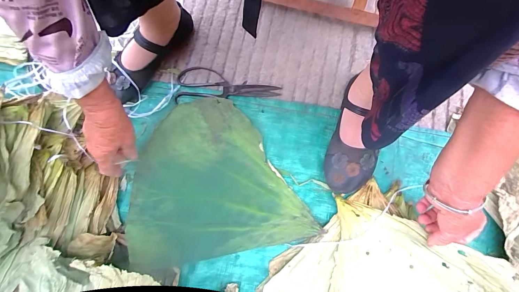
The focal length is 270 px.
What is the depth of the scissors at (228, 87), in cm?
53.9
